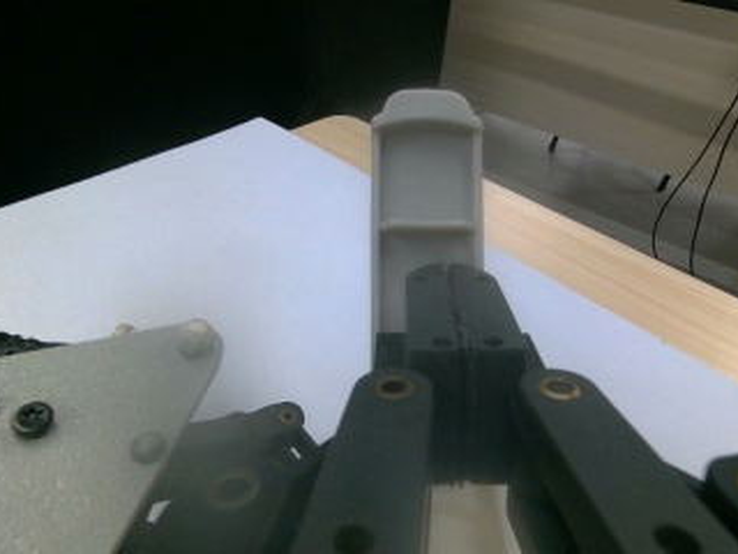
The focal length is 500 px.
What's the depth to the point at (x=109, y=285) in cm?
31.1cm.
I'd like the distance from the camera to the point at (x=139, y=349). I need it in cm.
8.0cm.
am i right that the point at (x=8, y=91) is further from camera than the point at (x=483, y=358)
Yes.
Can you tell how far the point at (x=146, y=234) is from the camera in cm?
35.0cm.
Tell me how far into the scene the point at (x=607, y=95) sits, measured from the camera. I need it in cm.
122.0cm.
Find the distance between the point at (x=508, y=123) and the camera. I need it in cm.
201.1cm.
